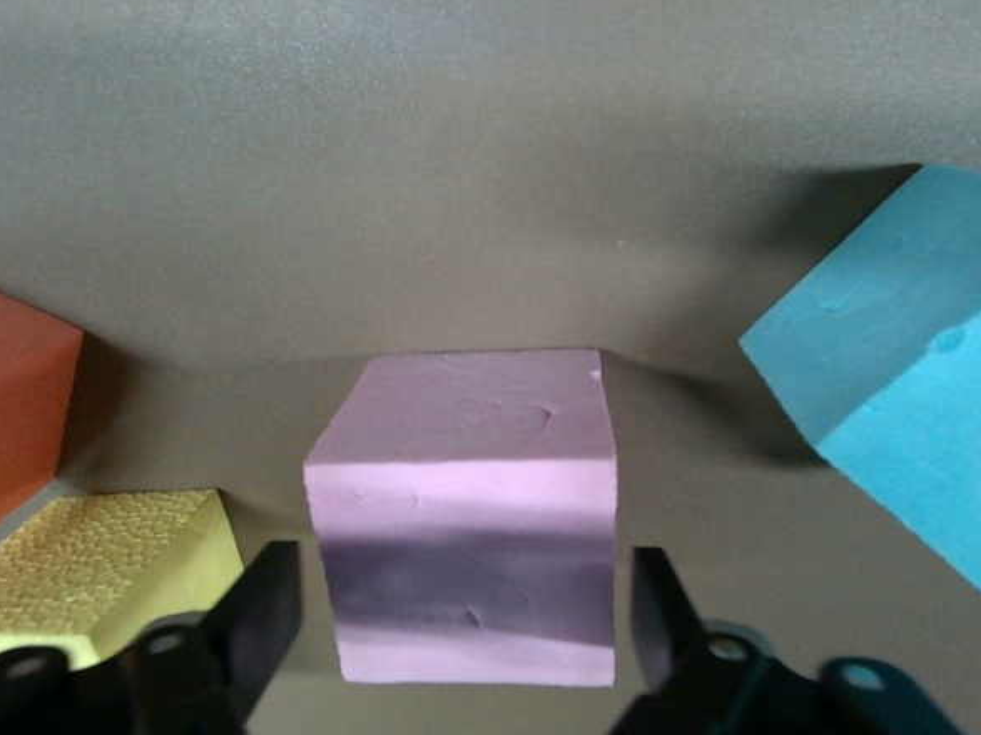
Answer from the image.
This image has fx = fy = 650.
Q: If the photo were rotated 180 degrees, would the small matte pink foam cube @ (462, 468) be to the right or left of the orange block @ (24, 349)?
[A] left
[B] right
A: [A] left
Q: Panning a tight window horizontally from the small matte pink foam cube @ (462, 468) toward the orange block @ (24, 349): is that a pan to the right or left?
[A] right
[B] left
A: [B] left
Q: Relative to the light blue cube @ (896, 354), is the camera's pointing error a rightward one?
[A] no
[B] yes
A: [A] no
